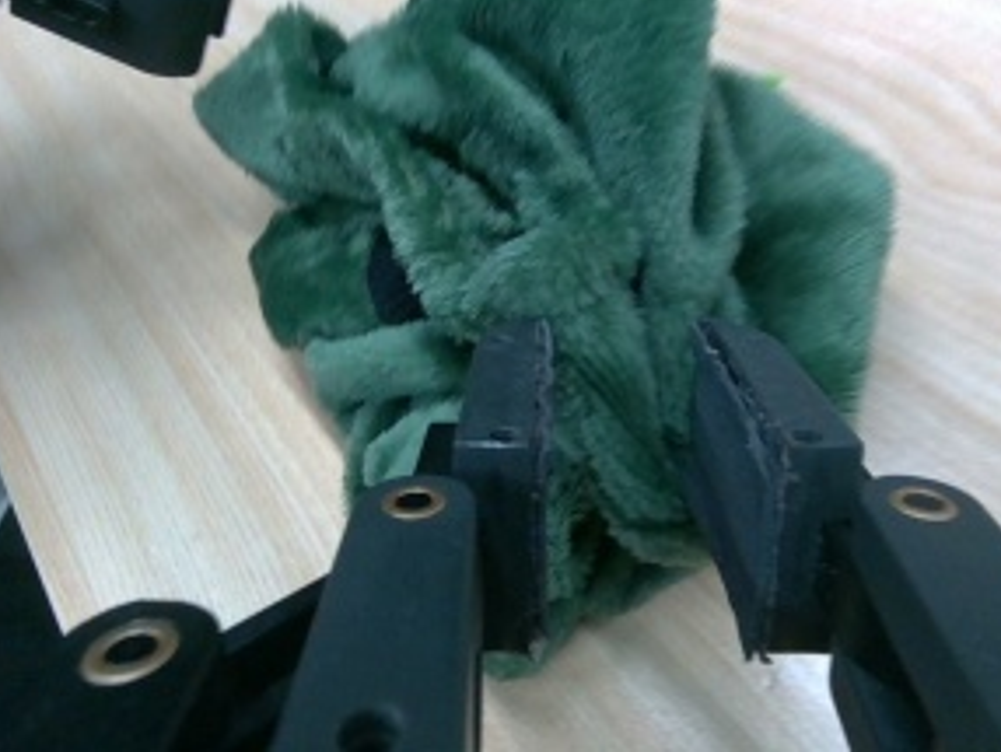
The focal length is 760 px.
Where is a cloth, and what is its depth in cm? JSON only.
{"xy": [596, 183], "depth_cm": 12.7}
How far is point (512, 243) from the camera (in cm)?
11.5
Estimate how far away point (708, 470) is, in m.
0.092
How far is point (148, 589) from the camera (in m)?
0.178
